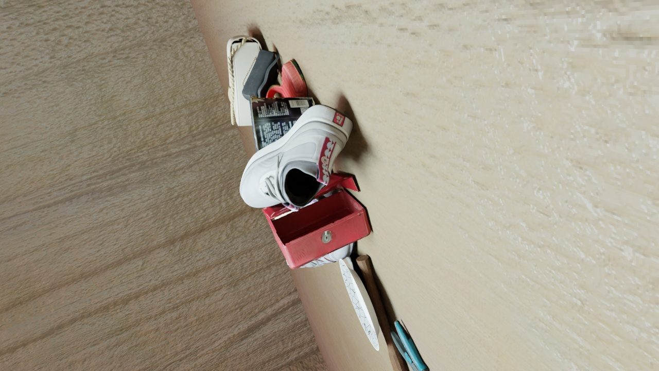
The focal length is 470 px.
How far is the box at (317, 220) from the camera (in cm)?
82.2
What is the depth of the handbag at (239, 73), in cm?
113.1
